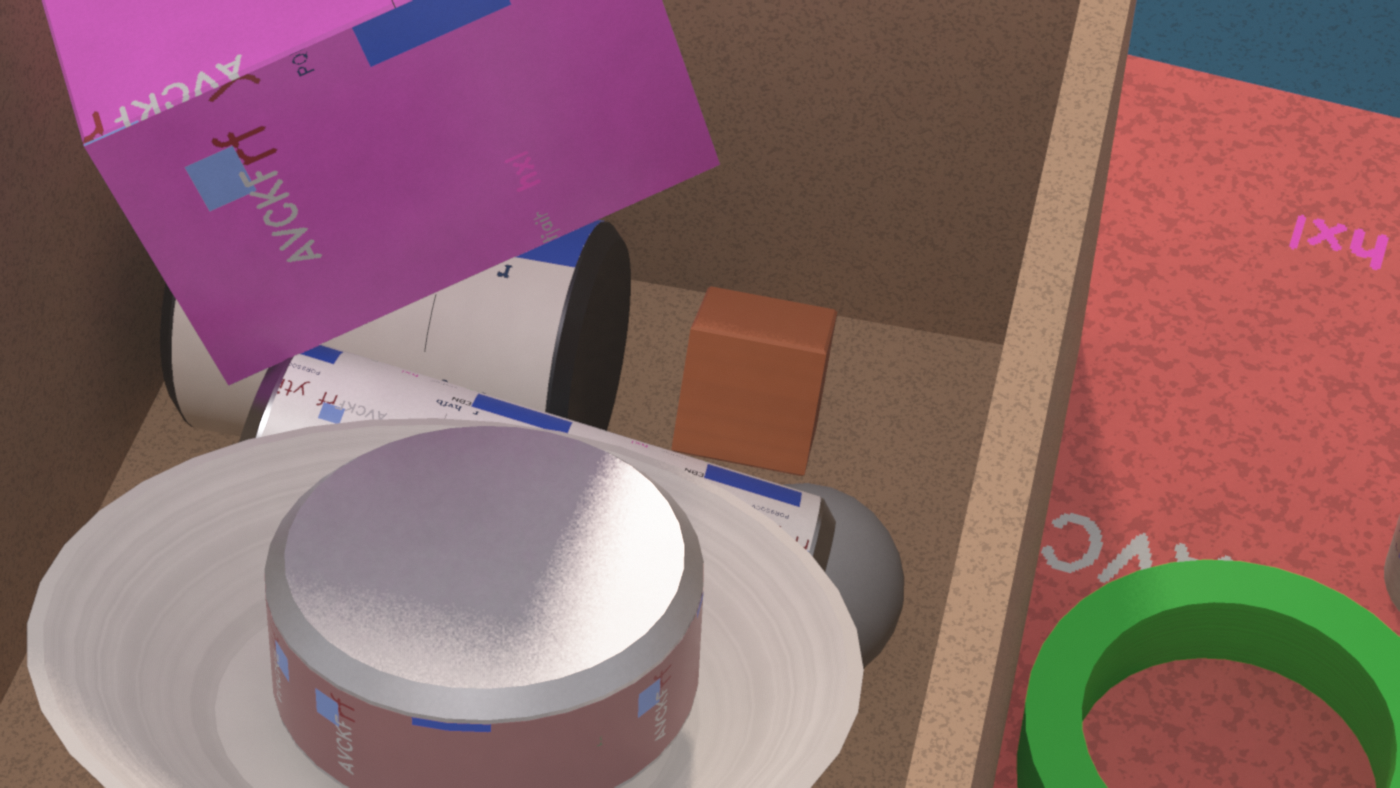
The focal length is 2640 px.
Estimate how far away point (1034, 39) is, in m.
0.669
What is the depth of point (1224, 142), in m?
0.815
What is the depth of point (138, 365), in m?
0.721
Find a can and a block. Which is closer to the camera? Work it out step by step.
Can: pixel (484, 615), depth ≈ 49.4 cm
Block: pixel (754, 380), depth ≈ 60.3 cm
Comparison: 49.4 < 60.3
Closer: can
